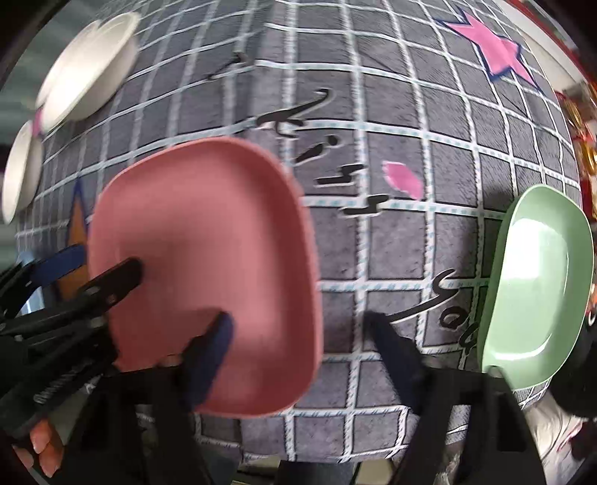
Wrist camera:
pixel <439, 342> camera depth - 128 millimetres
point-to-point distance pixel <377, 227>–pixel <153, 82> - 214 millimetres
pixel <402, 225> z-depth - 124 millimetres
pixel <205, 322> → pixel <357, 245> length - 98 millimetres
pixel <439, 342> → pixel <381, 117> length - 154 millimetres
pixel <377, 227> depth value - 125 millimetres
